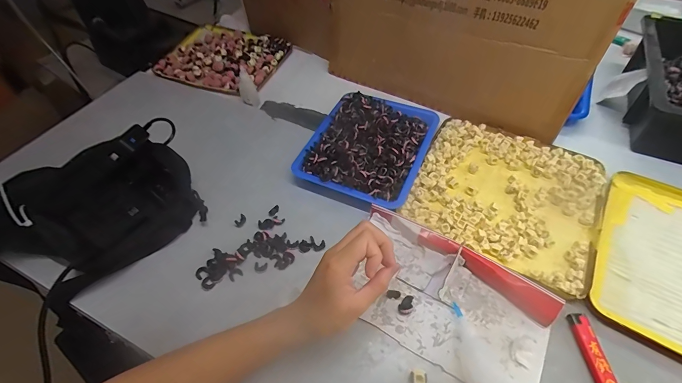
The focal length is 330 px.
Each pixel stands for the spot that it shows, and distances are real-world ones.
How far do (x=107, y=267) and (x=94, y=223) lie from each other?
0.055 m

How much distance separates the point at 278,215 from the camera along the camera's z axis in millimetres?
457

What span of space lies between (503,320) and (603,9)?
1.325 ft

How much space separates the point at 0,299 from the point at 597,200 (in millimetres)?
1709

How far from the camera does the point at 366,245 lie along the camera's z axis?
11.79 inches

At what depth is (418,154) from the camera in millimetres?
495

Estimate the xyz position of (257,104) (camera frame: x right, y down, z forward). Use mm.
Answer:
(-157, -163, 623)

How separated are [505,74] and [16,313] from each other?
5.485 ft

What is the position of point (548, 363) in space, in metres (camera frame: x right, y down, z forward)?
(0.212, 0.176, 0.339)

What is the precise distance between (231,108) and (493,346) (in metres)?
0.548

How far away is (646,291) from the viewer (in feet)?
1.249

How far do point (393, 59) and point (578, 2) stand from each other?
26.7 cm

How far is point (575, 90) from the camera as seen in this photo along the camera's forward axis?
47.5 cm

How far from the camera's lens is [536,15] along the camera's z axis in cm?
45.2

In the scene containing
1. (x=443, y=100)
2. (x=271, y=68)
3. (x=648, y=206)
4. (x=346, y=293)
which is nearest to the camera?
(x=346, y=293)

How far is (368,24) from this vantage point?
1.865 ft

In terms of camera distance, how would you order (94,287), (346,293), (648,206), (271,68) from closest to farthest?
(346,293), (94,287), (648,206), (271,68)

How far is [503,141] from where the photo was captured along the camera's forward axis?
0.520m

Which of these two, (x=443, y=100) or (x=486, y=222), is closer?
(x=486, y=222)

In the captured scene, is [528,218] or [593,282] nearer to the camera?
[593,282]

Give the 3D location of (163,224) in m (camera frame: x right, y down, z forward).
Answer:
(-0.221, 0.041, 0.412)

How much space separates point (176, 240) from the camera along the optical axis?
43.2 cm

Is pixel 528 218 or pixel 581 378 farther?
pixel 528 218
